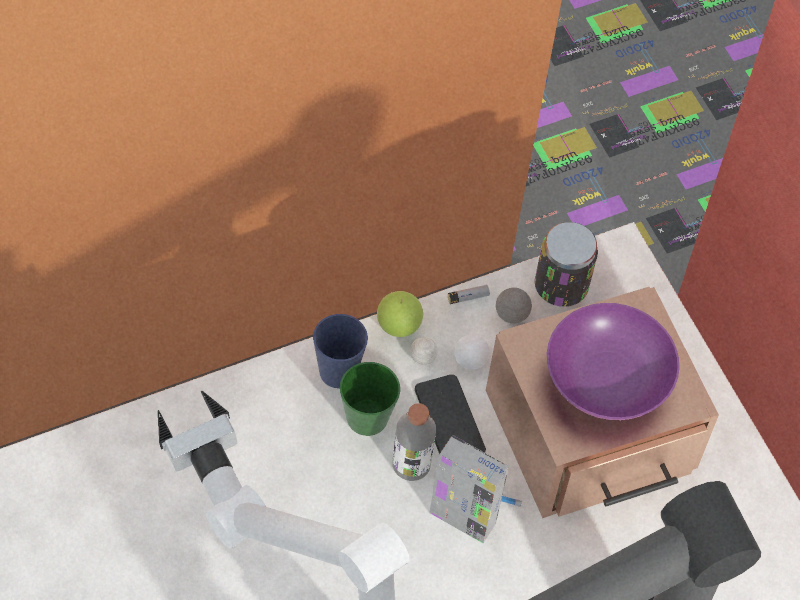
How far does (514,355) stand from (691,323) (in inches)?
15.27

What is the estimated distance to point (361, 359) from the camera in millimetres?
3190

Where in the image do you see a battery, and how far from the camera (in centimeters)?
(468, 294), 332.1 centimeters

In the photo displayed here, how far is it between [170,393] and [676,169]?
4.741 feet

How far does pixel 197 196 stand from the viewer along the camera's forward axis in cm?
345.0

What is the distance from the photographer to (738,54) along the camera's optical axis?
4426 millimetres

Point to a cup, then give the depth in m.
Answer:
(369, 396), 3.221 m

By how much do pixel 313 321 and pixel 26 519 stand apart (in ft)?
3.278

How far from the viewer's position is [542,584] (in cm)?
309.0

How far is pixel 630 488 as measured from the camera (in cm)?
314.1

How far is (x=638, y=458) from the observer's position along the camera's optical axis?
3053 millimetres

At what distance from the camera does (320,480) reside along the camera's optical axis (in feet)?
10.356

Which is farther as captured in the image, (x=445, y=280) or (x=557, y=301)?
(x=445, y=280)

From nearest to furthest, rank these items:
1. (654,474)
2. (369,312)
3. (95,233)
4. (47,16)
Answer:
(47,16) → (654,474) → (95,233) → (369,312)

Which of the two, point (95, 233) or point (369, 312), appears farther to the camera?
point (369, 312)

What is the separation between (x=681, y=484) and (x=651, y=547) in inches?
25.01

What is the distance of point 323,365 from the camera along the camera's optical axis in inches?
125.21

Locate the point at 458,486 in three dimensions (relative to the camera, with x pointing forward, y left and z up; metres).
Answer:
(3.017, -0.084, -0.267)

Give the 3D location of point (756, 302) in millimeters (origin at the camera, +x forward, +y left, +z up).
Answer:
(3470, -588, -4)
